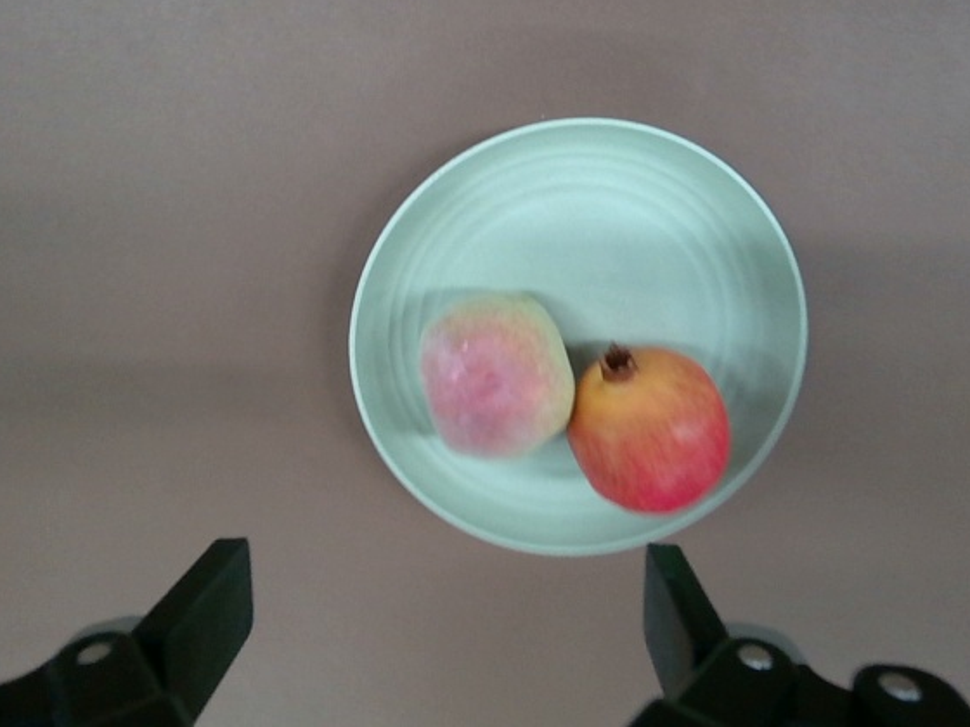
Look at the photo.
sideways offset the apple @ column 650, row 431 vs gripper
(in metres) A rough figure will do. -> right by 0.08
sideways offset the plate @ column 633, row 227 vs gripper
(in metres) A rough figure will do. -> right by 0.08
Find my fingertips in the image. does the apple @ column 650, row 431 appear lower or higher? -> higher
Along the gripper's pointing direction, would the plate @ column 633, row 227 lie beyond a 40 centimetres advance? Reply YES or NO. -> NO
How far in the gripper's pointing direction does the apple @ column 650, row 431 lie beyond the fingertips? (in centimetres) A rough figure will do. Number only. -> 13
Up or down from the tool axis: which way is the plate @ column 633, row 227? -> up
